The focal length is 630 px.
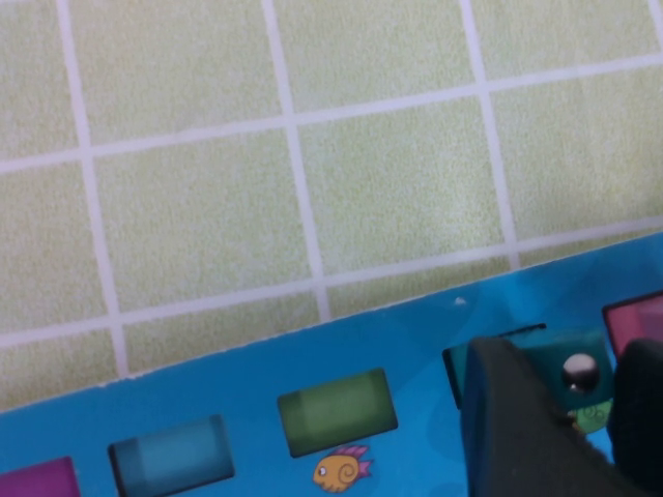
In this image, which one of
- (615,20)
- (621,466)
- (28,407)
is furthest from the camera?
(615,20)

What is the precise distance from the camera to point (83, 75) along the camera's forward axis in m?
0.15

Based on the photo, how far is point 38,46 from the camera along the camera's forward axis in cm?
15.5

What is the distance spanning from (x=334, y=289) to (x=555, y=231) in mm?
58

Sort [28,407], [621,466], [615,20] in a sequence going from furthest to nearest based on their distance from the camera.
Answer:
[615,20]
[28,407]
[621,466]

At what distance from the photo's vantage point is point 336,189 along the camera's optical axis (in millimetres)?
157

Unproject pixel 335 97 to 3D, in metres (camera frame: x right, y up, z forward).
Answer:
(0.001, 0.040, 0.159)

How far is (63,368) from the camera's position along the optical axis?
5.82 inches

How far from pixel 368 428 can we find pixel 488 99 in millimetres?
87

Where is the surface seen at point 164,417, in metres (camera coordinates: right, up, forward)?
(-0.038, -0.037, 0.143)

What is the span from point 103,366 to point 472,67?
117mm

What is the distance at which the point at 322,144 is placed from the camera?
0.16m

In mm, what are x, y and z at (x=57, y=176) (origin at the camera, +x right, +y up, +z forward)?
(-66, 19, 152)

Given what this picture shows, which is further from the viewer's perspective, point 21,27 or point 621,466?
point 21,27

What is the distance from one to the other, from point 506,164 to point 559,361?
6.0cm

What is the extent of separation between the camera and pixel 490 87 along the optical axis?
16.2 cm

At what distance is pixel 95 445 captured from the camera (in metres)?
0.14

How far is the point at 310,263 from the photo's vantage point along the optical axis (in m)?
0.15

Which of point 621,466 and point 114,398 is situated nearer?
point 621,466

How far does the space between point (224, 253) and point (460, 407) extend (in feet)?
0.22

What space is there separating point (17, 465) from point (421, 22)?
0.14 m

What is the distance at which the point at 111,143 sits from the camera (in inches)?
6.06

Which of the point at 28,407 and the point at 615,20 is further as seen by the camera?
the point at 615,20
